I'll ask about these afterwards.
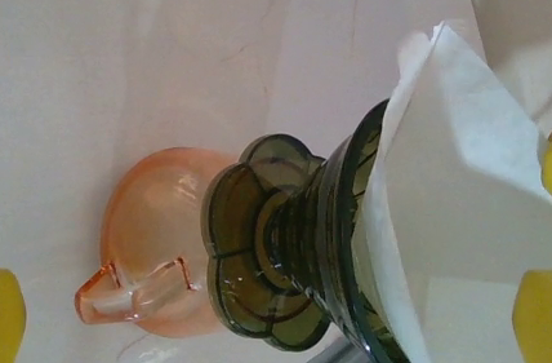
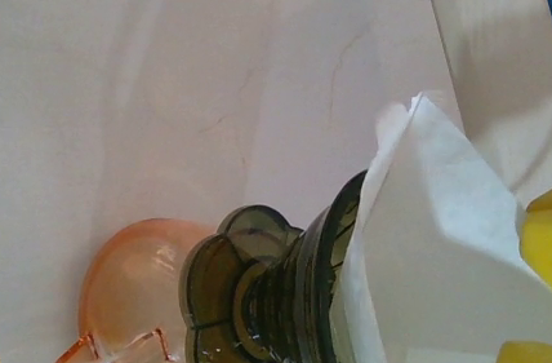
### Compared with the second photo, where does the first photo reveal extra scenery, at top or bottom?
bottom

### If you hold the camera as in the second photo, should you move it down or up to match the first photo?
down

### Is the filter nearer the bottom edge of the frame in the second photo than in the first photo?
yes

